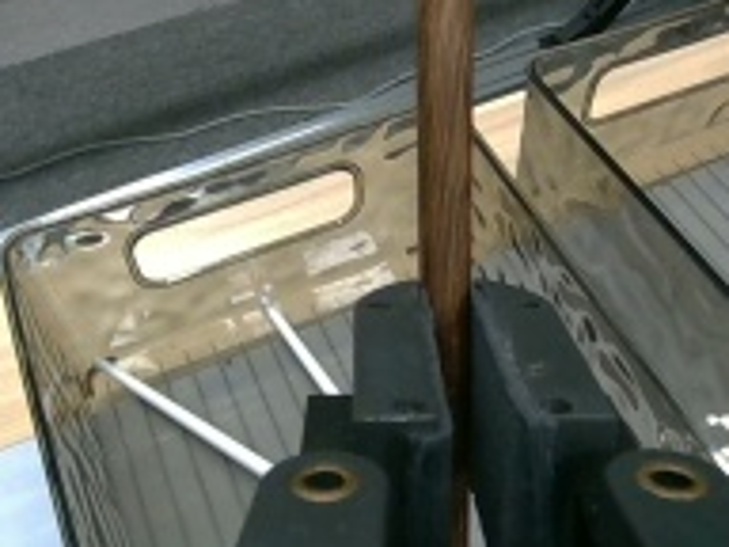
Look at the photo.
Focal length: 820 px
Operator: Distance from camera: which is greater, point 506,279 or point 628,5?
Robot: Point 628,5
Operator: Please tell me the depth of point 36,495 as seen from the camera. (Unit: inches)
Robot: 10.9 in
Operator: Where along the depth axis is the chopstick at 446,123, counting from the camera? (Unit: inches)
Robot: 3.5 in
Operator: Tell me the distance between point 36,495 and the chopstick at 446,123. (Unit: inches)
Robot: 9.5 in
Operator: With point 309,377 as zero, what's the depth of point 225,119? (Unit: inches)
Robot: 41.7 in
Operator: Give the depth of point 658,104 relative to the camera. (Unit: inches)
Robot: 13.6 in
